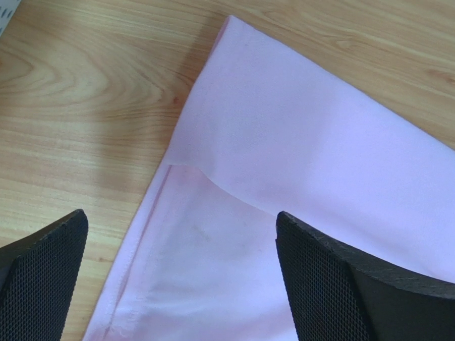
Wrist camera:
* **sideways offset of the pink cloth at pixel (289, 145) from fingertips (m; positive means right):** +0.08
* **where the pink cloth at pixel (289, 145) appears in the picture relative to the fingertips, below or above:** above
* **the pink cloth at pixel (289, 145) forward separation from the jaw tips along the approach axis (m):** 0.09
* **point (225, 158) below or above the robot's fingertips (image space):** above
